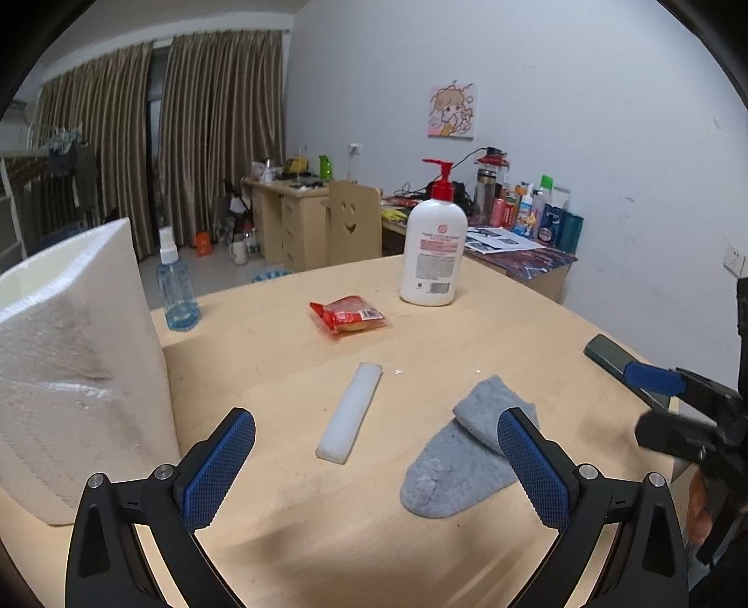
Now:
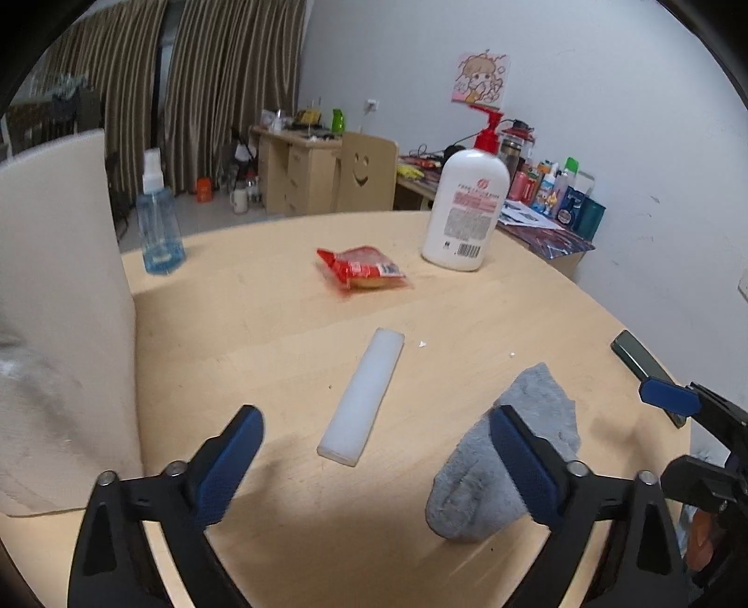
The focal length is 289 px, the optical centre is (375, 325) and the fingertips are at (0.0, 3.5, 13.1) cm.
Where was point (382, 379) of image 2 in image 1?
[364, 400]
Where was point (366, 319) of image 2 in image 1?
[353, 356]
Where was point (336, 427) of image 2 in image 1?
[329, 436]
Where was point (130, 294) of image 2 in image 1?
[161, 347]
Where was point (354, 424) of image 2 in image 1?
[342, 433]
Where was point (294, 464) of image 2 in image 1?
[299, 464]
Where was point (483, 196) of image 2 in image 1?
[444, 240]
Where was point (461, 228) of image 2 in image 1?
[429, 270]
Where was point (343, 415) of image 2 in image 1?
[333, 427]
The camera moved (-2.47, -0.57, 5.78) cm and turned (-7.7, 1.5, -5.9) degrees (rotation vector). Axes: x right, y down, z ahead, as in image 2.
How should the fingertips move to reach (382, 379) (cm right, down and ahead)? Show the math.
In image 1: (364, 400)
Lens distortion: small
Corrected for the turn = (364, 400) rotated by (7.7, -1.5, 5.9) degrees = (351, 358)
Disparity in x = 351 - 382 = -31 px
Pixels from centre = 351 - 375 = -24 px
Depth = (focal length * move right - pixels from centre * move ahead) / disparity = (289 * (-2.47) - (-24) * 5.78) / (-31) = (-713.83 - (-138.72)) / (-31) = -575.11 / (-31) = 18.6 cm
Right of the camera = (x - centre x) * depth / focal length = (382 - 375) * 18.6 / 289 = 0.5 cm
Down from the camera = (y - centre y) * depth / focal length = (379 - 325) * 18.6 / 289 = 3.5 cm
From the fingertips = (right, down, depth) - fingertips = (0.5, 3.5, 18.6) - (0.0, 3.5, 13.1) = (0.5, 0.0, 5.5) cm
Between the fingers? no
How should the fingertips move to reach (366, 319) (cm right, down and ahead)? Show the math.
In image 1: (353, 356)
Lens distortion: small
Corrected for the turn = (353, 356) rotated by (7.7, -1.5, 5.9) degrees = (344, 314)
Disparity in x = 344 - 366 = -22 px
Pixels from centre = 344 - 375 = -31 px
Depth = (focal length * move right - pixels from centre * move ahead) / disparity = (289 * (-2.47) - (-31) * 5.78) / (-22) = (-713.83 - (-179.18)) / (-22) = -534.65 / (-22) = 24.3 cm
Right of the camera = (x - centre x) * depth / focal length = (366 - 375) * 24.3 / 289 = -0.8 cm
Down from the camera = (y - centre y) * depth / focal length = (319 - 325) * 24.3 / 289 = -0.5 cm
From the fingertips = (right, down, depth) - fingertips = (-0.8, -0.5, 24.3) - (0.0, 3.5, 13.1) = (-0.8, -4.0, 11.2) cm
Between the fingers? no
